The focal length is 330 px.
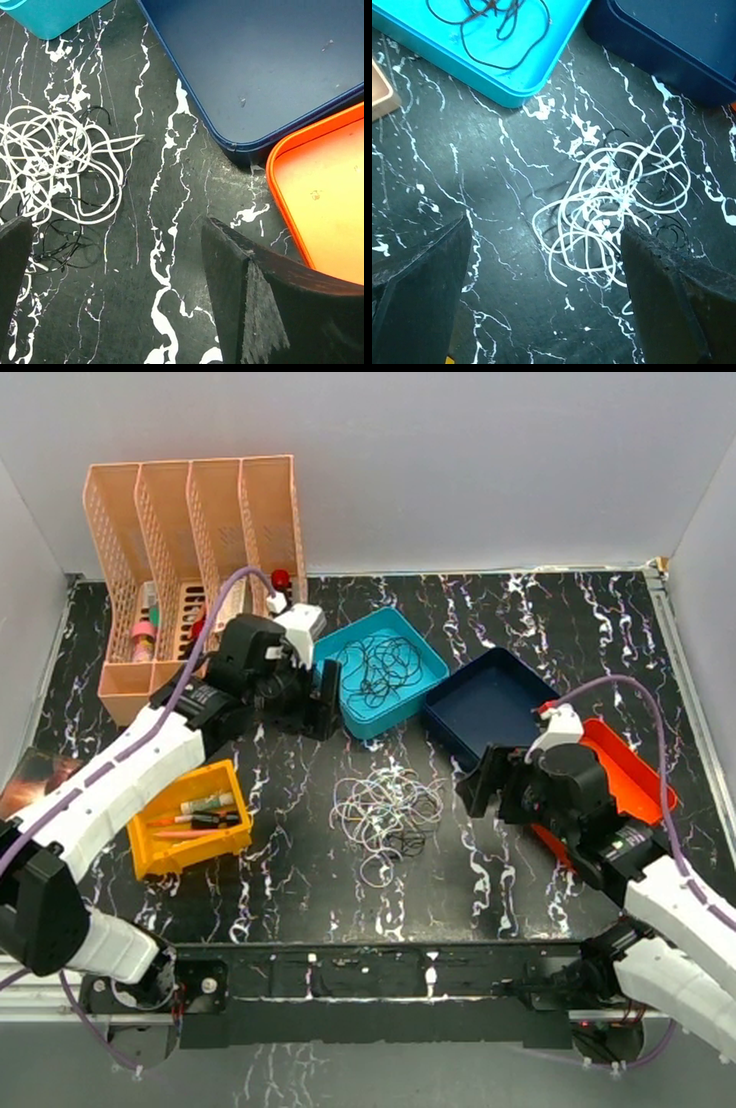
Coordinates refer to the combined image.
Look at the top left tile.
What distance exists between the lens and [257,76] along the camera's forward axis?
248 millimetres

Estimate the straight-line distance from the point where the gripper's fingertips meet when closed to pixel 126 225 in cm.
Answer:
11.9

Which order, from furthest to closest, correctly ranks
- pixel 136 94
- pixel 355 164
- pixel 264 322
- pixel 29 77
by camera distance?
pixel 29 77 → pixel 136 94 → pixel 355 164 → pixel 264 322

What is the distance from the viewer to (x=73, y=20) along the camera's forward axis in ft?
0.949

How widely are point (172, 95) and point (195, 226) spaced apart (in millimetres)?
104

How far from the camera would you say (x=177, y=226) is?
0.252 meters

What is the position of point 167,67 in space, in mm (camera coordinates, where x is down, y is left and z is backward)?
(-93, 13, -269)

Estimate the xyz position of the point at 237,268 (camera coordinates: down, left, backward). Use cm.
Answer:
(2.6, -1.6, -10.2)

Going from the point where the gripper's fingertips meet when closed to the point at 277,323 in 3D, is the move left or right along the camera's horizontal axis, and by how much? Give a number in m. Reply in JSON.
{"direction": "right", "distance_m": 0.052}

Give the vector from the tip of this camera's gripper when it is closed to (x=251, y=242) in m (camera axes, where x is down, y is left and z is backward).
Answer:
(0.001, -0.054, 0.031)

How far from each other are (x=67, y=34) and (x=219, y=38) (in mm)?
143

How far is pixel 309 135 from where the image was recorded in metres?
0.209

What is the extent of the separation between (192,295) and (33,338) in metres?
0.153

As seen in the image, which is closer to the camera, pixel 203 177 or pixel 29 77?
pixel 203 177

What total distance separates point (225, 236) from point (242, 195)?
0.422ft

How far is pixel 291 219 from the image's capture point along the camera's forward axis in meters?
0.178

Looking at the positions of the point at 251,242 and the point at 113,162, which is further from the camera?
the point at 113,162

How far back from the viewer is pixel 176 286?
248 millimetres

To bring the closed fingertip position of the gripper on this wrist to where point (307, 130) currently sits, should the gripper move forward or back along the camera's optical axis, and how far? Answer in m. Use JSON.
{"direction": "forward", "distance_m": 0.037}

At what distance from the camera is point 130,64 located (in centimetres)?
27.7

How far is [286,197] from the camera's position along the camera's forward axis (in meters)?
0.234

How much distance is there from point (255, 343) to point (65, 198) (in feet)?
0.746

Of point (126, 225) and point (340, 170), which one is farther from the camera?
point (126, 225)

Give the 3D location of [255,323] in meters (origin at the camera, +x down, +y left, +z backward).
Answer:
(0.037, -0.019, -0.090)

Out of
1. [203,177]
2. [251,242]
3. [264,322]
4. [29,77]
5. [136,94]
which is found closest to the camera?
[264,322]

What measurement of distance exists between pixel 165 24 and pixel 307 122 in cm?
15.1

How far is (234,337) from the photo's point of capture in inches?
4.19
